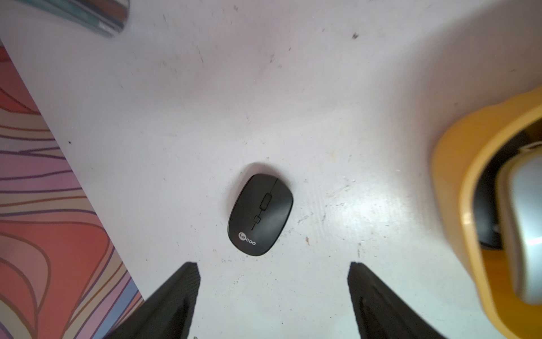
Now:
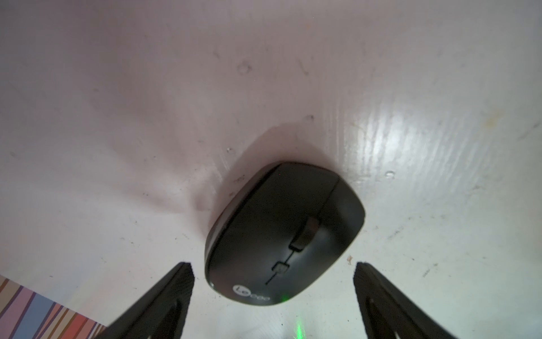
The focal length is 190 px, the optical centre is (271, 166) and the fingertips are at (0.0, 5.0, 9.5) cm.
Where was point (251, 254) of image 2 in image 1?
[245, 213]
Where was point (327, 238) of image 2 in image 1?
[276, 207]
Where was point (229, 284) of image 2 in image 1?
[237, 233]
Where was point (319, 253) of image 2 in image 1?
[273, 213]
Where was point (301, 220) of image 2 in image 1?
[263, 195]
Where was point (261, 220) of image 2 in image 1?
[249, 196]
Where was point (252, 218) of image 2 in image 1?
[246, 196]
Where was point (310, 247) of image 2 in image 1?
[269, 209]
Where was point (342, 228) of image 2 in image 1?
[281, 201]
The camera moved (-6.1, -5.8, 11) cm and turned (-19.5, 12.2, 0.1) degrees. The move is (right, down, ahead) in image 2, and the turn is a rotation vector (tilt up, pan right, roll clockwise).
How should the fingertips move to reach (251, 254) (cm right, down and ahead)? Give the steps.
Match in image 1: (245, 213)
Lens distortion: small
Corrected for the turn = (245, 213) rotated by (19.5, -12.2, -0.1) degrees = (203, 148)
Parallax in y = 148 − 254 = -106 px
Pixels from centre = 148 − 166 = -18 px
Depth = (focal length × move down − pixels from centre × move ahead) ÷ parallax = (190 × (-5.8) − (-18) × 11) ÷ (-106) = (-1102 − (-198)) ÷ (-106) = -904 ÷ (-106) = 8.5 cm
Right of the camera ≈ -0.9 cm
Down from the camera ≈ 3.7 cm
Offset = (right, down, depth) − fingertips = (-0.9, 3.7, 8.5) − (0.0, 5.0, 9.5) = (-0.9, -1.3, -1.0) cm
Between the fingers? maybe
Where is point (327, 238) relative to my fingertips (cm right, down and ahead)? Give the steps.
Match in image 1: (276, 207)
Lens distortion: small
Corrected for the turn = (276, 207) rotated by (19.5, -12.2, -0.1) degrees = (235, 142)
Parallax in y = 142 − 238 = -96 px
Pixels from centre = 142 − 166 = -24 px
Depth = (focal length × move down − pixels from centre × move ahead) ÷ parallax = (190 × (-5.8) − (-24) × 11) ÷ (-96) = (-1102 − (-264)) ÷ (-96) = -838 ÷ (-96) = 8.7 cm
Right of the camera ≈ 2.5 cm
Down from the camera ≈ 3.1 cm
Offset = (right, down, depth) − fingertips = (2.5, 3.1, 8.7) − (0.0, 5.0, 9.5) = (2.5, -1.9, -0.8) cm
Between the fingers? no
